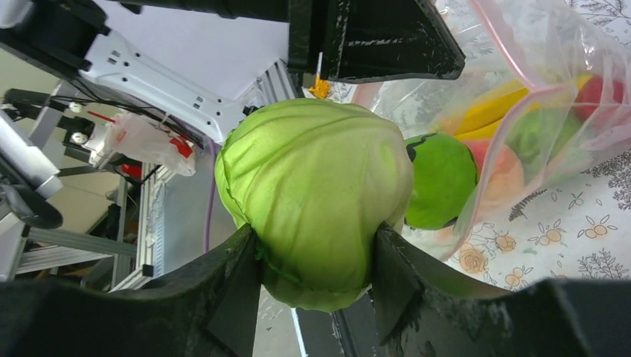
the spot at (111, 337) camera range (centimetres) = 4.2
the spot at (213, 41) vs the spot at (219, 321) nearer camera = spot at (219, 321)
depth to the spot at (430, 21) (centimetres) = 16.7
sensor-to-spot at (573, 177) distance (centimetres) = 33.0
distance to the spot at (128, 32) minus distance to the spot at (556, 187) (centimetres) = 28.8
3D distance between the spot at (430, 21) and the spot at (556, 187) (centimetres) = 27.1
